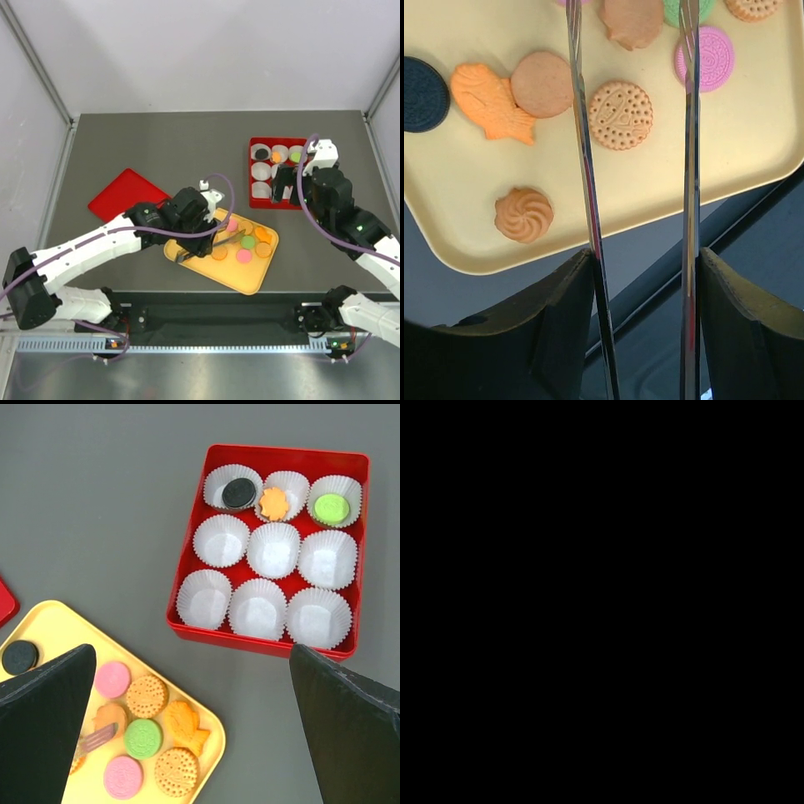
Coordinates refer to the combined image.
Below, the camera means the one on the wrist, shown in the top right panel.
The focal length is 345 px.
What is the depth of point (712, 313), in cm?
11.5
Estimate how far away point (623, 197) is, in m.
0.276
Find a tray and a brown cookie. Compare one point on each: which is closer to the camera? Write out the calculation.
Tray: at (462, 194), depth ≈ 24.9 cm
Brown cookie: at (631, 23), depth ≈ 22.6 cm
Depths: 22.6 < 24.9
Closer: brown cookie
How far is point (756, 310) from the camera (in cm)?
8.2
